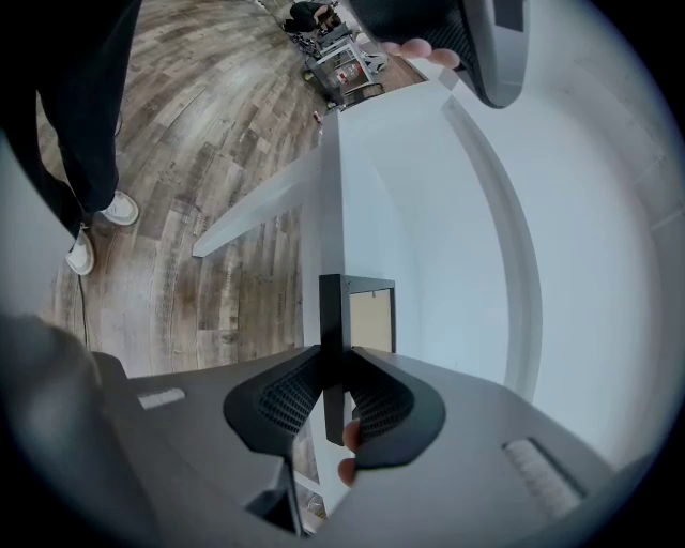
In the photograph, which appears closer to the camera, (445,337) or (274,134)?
(445,337)

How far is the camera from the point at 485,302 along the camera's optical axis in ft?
2.541

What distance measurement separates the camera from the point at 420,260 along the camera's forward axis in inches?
40.38

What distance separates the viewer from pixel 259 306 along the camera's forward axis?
0.817 metres

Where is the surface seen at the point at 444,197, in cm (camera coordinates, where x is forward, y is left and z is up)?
(100.1, -76.2, 53.0)

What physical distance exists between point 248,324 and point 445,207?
1.445 meters

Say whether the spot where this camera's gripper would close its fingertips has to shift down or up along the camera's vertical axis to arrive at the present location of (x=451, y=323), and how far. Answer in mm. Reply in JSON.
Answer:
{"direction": "down", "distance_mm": 281}

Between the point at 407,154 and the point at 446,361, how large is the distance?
1650mm

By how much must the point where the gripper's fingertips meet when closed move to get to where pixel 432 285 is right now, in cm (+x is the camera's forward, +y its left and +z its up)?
(85.2, -60.6, -4.6)

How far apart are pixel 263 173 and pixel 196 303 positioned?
876mm

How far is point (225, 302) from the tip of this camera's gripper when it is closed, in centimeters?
77.5

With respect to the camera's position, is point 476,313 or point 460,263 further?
point 460,263

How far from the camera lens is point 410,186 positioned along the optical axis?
45.24 inches

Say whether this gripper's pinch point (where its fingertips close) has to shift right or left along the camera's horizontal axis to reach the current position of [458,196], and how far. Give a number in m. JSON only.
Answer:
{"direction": "right", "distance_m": 0.856}

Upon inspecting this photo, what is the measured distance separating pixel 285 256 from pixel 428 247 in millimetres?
961

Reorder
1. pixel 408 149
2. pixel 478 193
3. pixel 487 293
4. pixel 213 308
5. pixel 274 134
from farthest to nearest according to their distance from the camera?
1. pixel 408 149
2. pixel 274 134
3. pixel 478 193
4. pixel 487 293
5. pixel 213 308

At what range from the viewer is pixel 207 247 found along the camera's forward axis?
1.623ft

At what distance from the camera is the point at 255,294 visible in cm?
80.3

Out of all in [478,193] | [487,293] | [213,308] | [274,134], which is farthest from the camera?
[274,134]

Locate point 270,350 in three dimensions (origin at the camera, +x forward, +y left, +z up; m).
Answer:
(0.828, 0.401, -0.462)

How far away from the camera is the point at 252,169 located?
849 mm

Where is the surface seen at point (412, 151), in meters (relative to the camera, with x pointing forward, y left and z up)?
(1.182, -0.646, 1.060)

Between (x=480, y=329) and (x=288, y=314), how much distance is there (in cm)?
119.6

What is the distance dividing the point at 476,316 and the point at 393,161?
4.588 ft

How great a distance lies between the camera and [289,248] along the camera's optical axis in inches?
41.69

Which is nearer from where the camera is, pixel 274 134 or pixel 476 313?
pixel 476 313

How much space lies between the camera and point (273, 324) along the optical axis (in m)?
0.876
